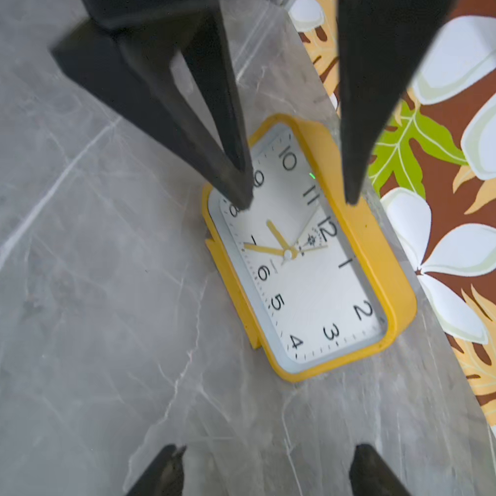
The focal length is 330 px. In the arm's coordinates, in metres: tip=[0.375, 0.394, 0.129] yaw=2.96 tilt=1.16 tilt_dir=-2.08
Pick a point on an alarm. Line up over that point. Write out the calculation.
Alarm: at (312, 286)
Spot straight below the gripper: (137, 481)
Gap right in the picture: about 0.058 m
Gap up in the picture: about 0.094 m
Picture right, in the arm's axes = (cos(yaw), sin(yaw)) = (cos(2.96), sin(2.96)) = (-0.984, 0.181)
Picture up, in the arm's axes = (-sin(yaw), cos(yaw)) = (-0.181, -0.984)
Move = gap right * picture right + gap up * picture up = 0.058 * (-0.984, 0.181) + 0.094 * (-0.181, -0.984) = (-0.074, -0.082) m
Goal = tip + move = (0.375, 0.394) + (-0.074, -0.082) = (0.301, 0.312) m
Length of the move = sqrt((-0.074)^2 + (-0.082)^2) = 0.110 m
Lined up already (within 0.02 m)? 0.110 >= 0.02, so no
